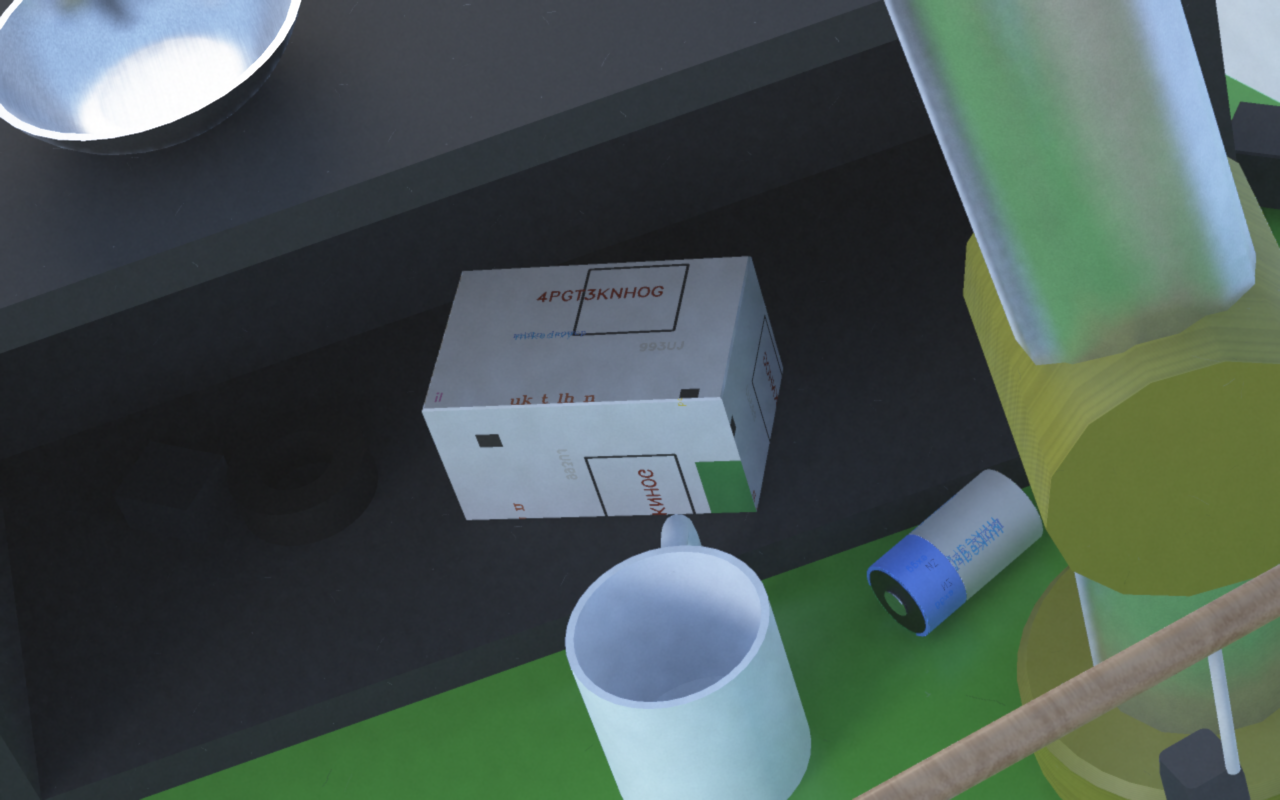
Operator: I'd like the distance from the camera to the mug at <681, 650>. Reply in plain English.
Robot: The distance from the camera to the mug at <681, 650> comes out to 114.4 cm.
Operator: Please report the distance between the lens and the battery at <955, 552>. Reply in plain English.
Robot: Looking through the camera, the battery at <955, 552> is about 113.6 cm away.
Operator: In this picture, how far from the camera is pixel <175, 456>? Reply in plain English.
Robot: Pixel <175, 456> appears at a camera distance of 125.8 cm.
